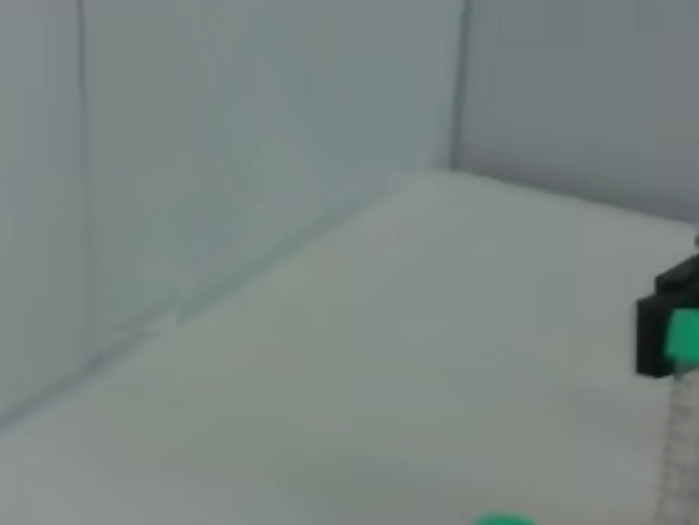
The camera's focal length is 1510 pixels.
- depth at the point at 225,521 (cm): 66.4
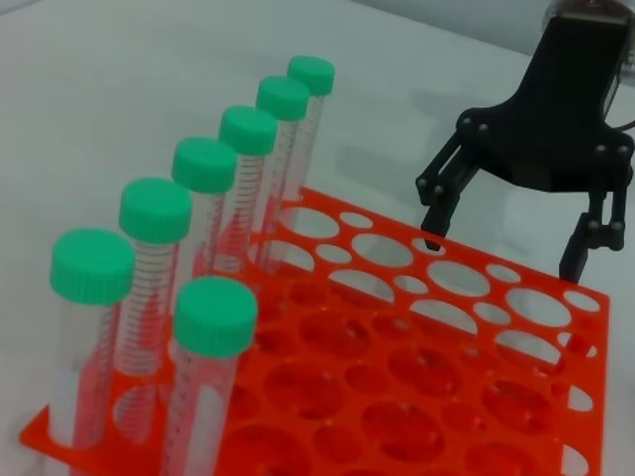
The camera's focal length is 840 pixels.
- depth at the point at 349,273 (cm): 38.6
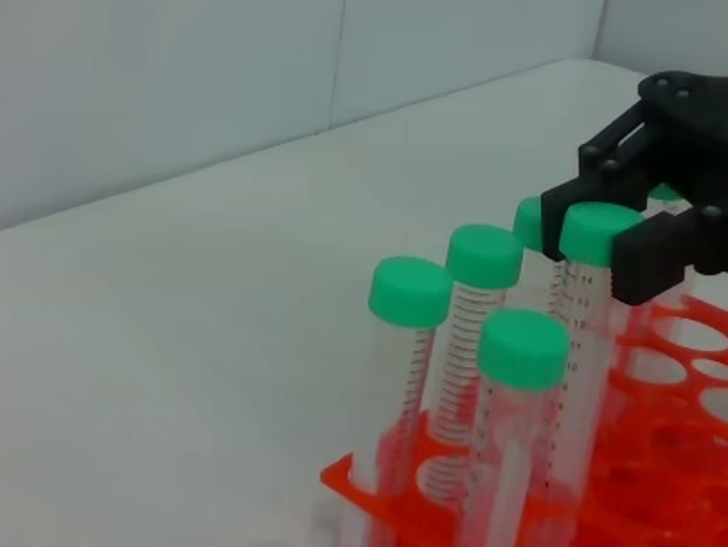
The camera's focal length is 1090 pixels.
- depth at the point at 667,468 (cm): 34.5
